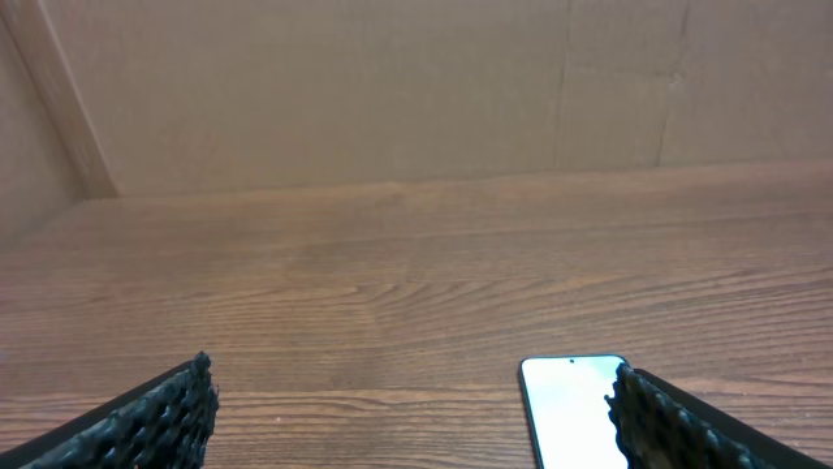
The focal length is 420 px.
Is the phone at x=568, y=411 to the gripper's left or to its right?
Answer:
Right.
In gripper-forward terms, how far away is the phone at x=568, y=411 from the tips?
Answer:
Roughly 0.127m.
